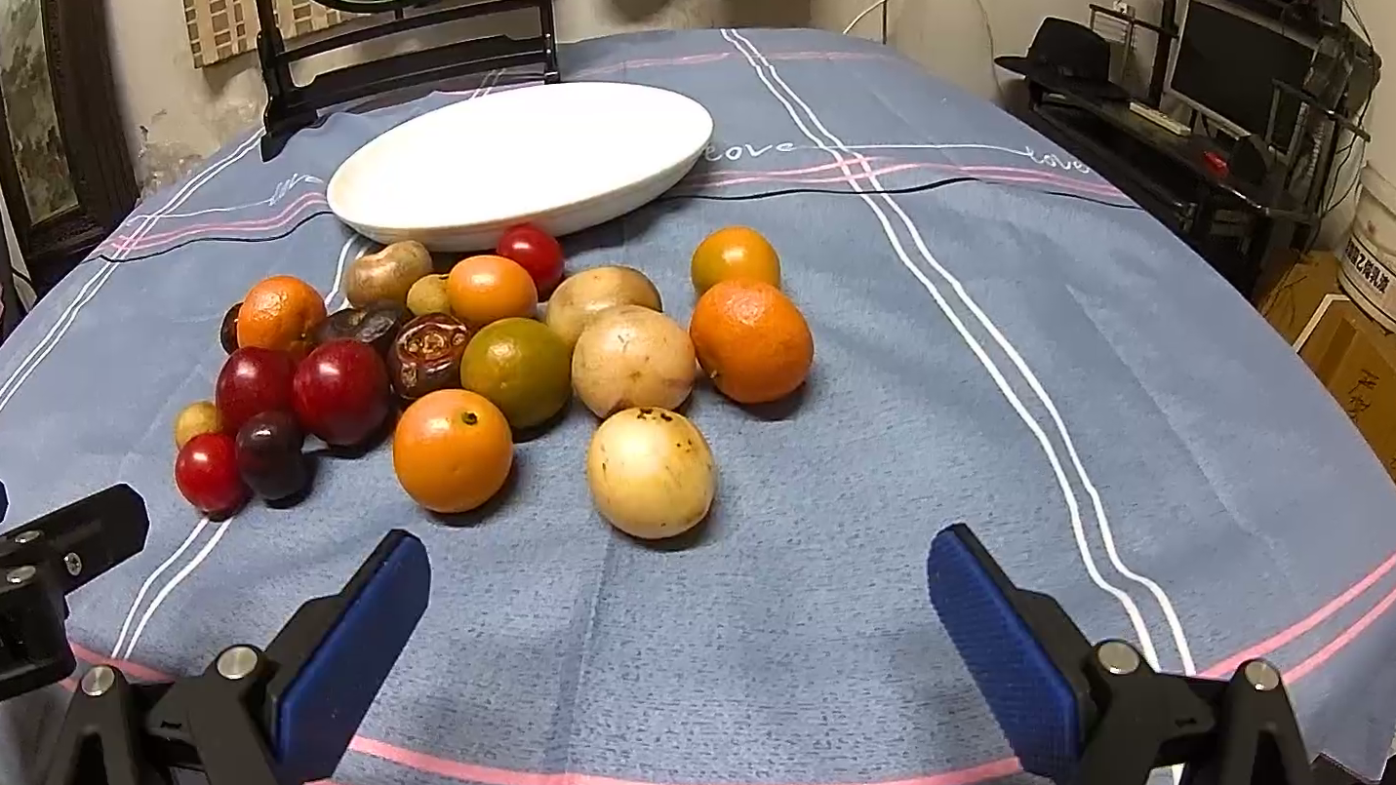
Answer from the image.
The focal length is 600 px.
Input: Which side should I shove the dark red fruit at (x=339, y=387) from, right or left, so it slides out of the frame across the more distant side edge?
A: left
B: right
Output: A: left
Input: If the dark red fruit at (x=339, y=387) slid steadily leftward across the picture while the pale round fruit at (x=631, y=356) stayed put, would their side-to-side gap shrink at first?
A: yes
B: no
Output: B: no
